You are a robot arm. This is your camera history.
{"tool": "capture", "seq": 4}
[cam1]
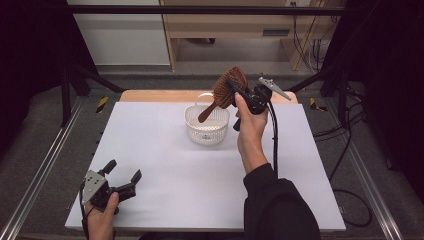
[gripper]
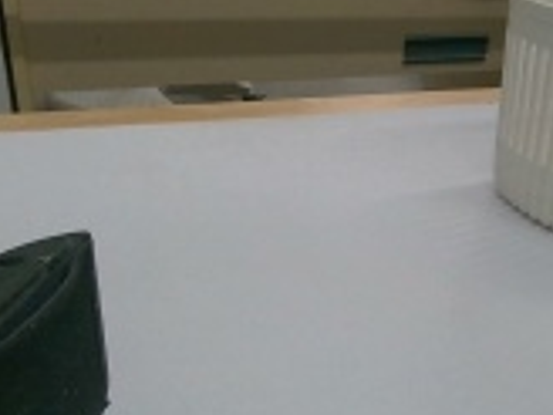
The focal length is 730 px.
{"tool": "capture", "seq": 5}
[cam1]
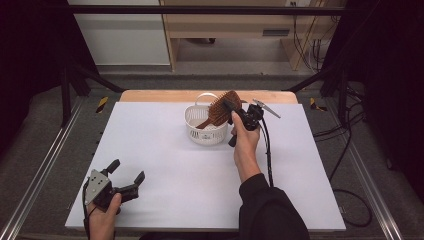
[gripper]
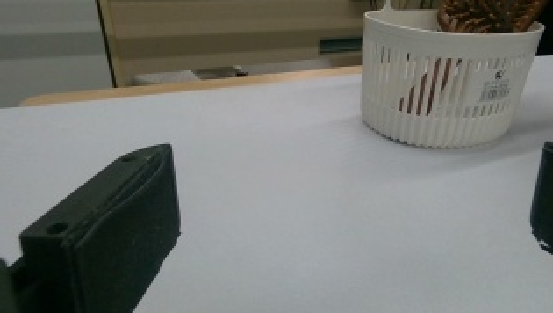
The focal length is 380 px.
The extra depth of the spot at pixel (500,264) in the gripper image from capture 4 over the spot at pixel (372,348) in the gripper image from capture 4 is 5.3 centimeters.
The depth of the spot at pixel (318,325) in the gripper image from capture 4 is 26.7 centimeters.
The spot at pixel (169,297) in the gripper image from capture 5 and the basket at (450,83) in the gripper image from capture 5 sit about 24.5 centimeters from each other.
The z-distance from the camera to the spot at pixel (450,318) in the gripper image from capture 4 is 27.1 centimeters.
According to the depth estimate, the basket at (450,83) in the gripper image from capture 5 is 28.6 centimeters from the camera.
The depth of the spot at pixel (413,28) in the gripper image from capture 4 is 159.8 centimeters.
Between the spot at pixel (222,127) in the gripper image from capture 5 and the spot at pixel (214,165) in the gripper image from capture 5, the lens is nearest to the spot at pixel (214,165) in the gripper image from capture 5.
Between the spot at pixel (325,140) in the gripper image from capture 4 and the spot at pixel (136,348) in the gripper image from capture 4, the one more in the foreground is the spot at pixel (136,348) in the gripper image from capture 4.
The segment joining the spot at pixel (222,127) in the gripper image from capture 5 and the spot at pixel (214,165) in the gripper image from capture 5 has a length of 7.0 centimeters.
